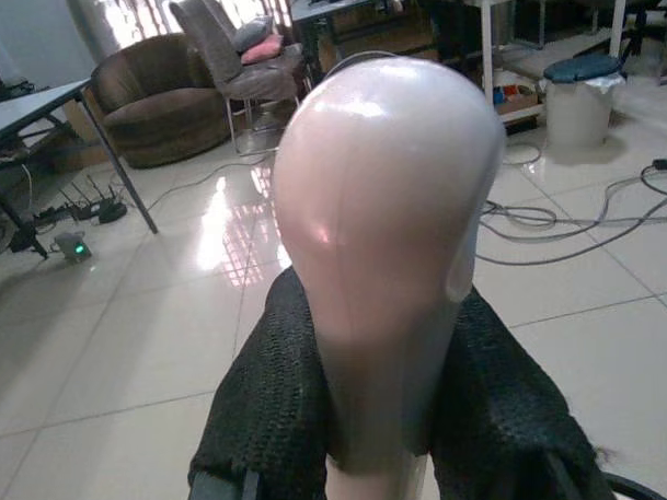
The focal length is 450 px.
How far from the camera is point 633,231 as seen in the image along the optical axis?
114.7 cm

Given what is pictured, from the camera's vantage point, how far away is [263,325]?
0.073m

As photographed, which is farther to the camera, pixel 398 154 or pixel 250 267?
pixel 250 267

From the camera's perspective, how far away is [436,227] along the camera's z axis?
67 millimetres

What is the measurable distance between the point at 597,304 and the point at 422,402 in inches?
42.88

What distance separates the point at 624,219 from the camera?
1.191m

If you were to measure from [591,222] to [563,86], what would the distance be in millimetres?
507

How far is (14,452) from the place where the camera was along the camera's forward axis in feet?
3.373

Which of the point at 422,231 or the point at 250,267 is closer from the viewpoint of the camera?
the point at 422,231

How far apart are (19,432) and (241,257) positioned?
75.1 centimetres

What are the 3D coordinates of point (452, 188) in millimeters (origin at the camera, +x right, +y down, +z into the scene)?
(18, -9, 66)

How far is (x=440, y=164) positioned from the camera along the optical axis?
0.213ft

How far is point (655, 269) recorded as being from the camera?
3.364ft

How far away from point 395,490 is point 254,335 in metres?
0.040

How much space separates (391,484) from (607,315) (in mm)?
1057

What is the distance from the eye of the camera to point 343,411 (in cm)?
6.7

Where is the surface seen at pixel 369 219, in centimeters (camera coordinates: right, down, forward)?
(0.5, -0.5, 6.6)

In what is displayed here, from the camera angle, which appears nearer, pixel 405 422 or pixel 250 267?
pixel 405 422

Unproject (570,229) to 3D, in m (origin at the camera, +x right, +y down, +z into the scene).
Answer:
(0.645, -0.057, 1.213)

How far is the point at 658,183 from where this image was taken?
50.58 inches
